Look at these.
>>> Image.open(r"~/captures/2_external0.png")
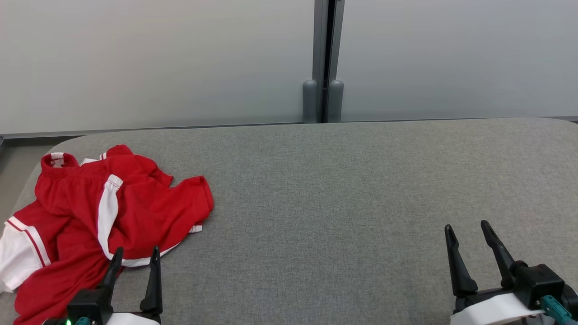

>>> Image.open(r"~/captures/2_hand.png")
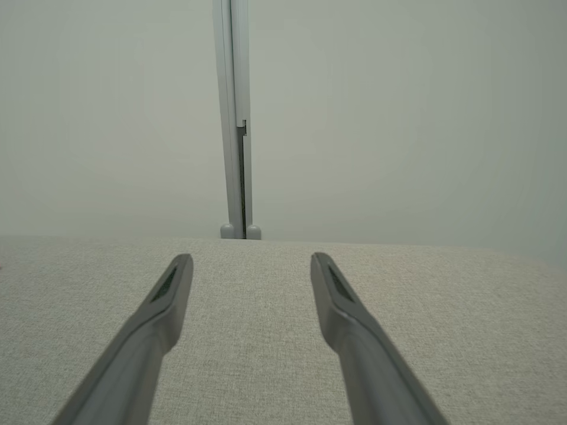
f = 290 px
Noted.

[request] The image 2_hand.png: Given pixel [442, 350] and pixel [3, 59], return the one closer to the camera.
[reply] pixel [442, 350]
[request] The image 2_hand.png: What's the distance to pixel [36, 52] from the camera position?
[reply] 588 mm
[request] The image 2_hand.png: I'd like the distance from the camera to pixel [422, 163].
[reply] 700 mm
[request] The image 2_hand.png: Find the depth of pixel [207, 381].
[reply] 207 mm
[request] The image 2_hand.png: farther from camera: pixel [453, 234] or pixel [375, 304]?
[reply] pixel [453, 234]
